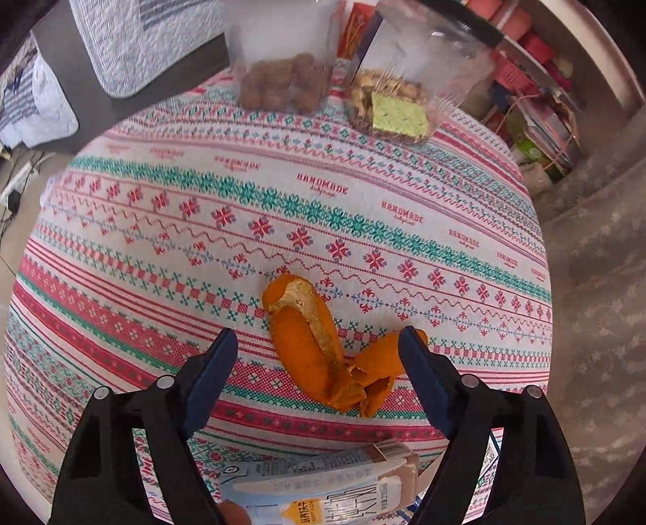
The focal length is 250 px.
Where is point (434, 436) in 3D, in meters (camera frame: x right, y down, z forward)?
(0.092, 0.134, 0.147)

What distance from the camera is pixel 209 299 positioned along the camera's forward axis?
149mm

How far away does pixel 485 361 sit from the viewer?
174 millimetres

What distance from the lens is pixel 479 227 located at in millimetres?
213

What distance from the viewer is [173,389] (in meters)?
0.065

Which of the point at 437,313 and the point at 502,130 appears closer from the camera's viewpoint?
the point at 437,313

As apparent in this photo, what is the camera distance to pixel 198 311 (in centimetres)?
14.5

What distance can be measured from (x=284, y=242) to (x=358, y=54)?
7.58 inches

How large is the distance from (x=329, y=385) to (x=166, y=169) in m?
0.204

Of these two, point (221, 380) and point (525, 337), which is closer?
point (221, 380)

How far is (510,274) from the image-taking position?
8.17 inches

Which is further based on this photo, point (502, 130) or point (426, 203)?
point (502, 130)

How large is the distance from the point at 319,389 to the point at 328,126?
0.219m

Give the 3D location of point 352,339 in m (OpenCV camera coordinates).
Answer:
(0.023, 0.048, 0.161)

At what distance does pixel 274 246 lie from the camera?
0.167 m

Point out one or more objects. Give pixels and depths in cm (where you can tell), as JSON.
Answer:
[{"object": "flat drink carton", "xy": [323, 489]}, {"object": "orange peel", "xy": [319, 351], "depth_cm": 14.2}, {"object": "table", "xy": [283, 210], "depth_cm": 17.7}]

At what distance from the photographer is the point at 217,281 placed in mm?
153

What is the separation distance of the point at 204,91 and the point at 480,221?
34.6cm
